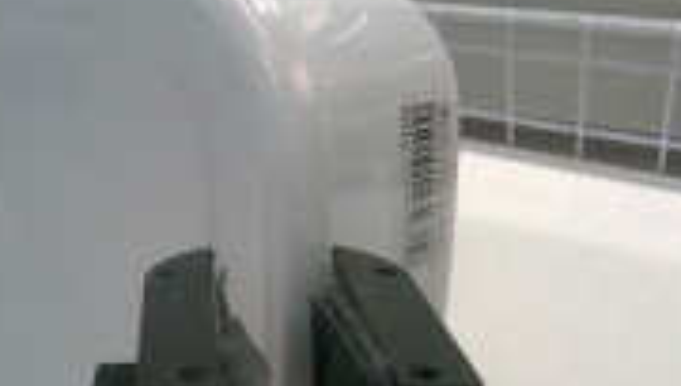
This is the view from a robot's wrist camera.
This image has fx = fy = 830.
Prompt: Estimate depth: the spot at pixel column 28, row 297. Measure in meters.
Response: 0.153 meters

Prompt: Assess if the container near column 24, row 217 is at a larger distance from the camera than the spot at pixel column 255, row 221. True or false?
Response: True

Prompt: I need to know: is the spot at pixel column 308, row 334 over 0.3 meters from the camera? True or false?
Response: False

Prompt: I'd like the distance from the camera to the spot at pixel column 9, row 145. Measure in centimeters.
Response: 14.3 centimeters

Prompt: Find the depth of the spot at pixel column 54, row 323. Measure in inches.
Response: 6.0 inches

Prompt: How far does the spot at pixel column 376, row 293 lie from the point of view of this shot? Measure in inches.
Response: 3.8 inches

